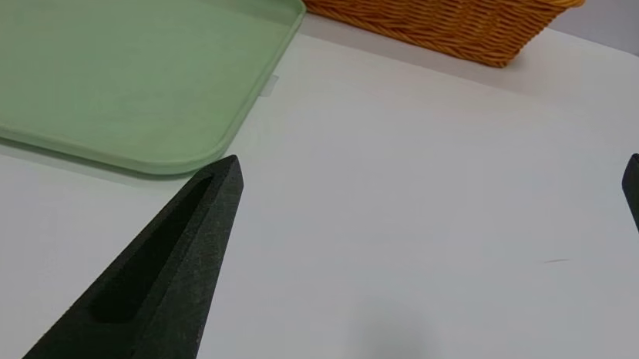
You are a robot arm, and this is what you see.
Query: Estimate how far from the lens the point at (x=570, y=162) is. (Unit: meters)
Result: It's about 0.356 m away.
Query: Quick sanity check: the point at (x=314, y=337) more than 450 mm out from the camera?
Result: no
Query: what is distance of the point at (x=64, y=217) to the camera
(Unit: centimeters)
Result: About 24.4 cm from the camera.
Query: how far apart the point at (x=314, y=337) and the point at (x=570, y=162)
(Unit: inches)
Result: Estimated: 9.9 in.
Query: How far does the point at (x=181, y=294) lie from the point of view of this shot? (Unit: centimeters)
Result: 8.7 cm.
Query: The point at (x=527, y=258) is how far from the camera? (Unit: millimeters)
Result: Depth: 270 mm.
